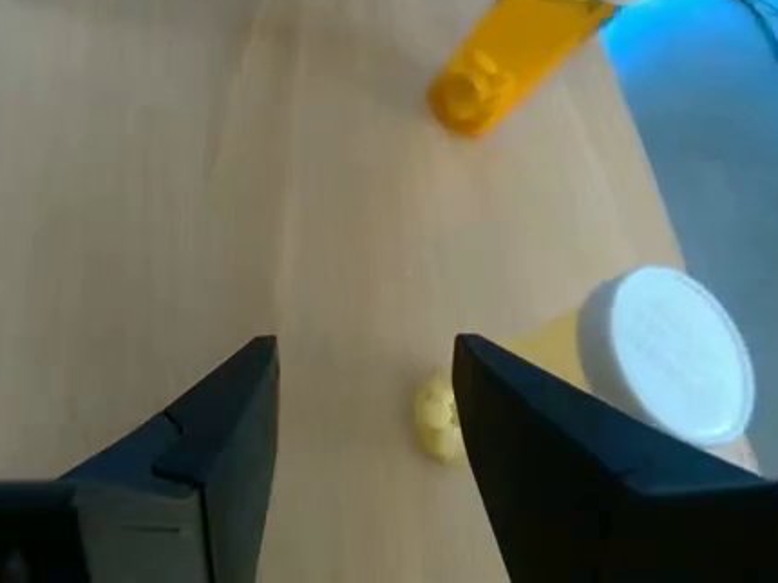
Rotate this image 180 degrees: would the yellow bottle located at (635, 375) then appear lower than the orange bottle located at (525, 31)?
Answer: no
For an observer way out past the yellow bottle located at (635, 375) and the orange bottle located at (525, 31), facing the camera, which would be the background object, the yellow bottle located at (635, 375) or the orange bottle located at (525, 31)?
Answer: the yellow bottle
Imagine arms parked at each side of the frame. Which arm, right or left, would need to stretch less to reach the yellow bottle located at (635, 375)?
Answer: right
